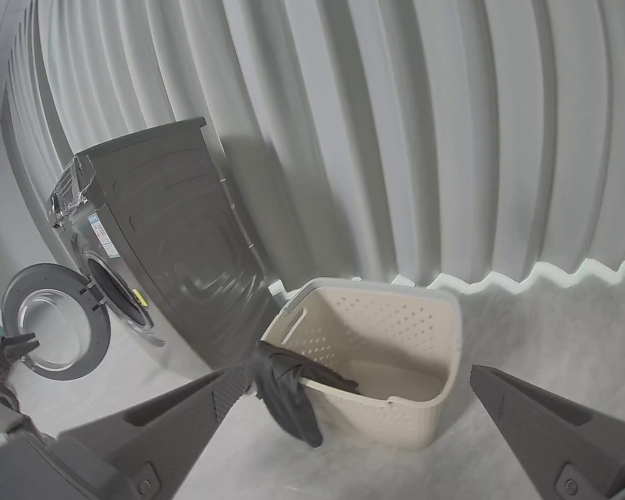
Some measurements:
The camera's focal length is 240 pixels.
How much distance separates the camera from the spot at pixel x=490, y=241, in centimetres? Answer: 74
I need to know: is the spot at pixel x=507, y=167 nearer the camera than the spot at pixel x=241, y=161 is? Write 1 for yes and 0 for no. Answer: 1
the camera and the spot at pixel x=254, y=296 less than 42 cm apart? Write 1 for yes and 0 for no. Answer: 0
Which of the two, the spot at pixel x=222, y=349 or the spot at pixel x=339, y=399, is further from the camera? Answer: spot at pixel x=222, y=349
